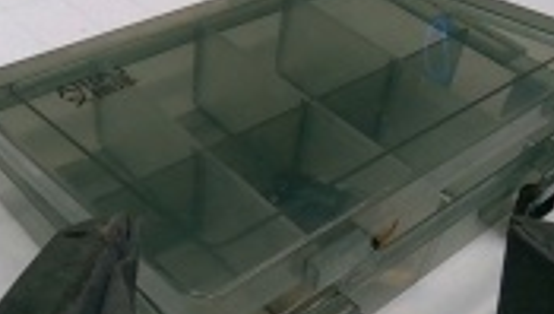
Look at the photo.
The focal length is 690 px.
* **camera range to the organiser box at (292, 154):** 26.0 cm
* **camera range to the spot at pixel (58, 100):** 22.6 cm
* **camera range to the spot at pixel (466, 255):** 25.8 cm
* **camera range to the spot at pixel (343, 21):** 31.1 cm
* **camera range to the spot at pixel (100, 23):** 35.3 cm
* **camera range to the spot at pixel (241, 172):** 24.3 cm
